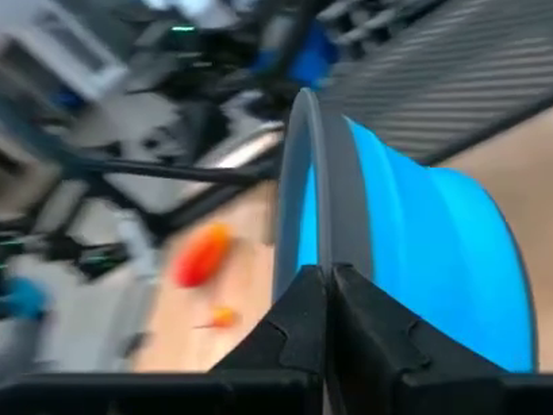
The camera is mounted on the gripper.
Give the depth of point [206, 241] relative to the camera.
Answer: roughly 74.9 cm
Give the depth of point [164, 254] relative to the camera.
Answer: roughly 93.1 cm
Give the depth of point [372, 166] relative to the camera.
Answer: roughly 13.2 cm
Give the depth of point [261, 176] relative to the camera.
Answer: roughly 83.2 cm
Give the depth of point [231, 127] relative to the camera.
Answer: roughly 60.7 cm
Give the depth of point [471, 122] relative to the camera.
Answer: roughly 36.0 cm
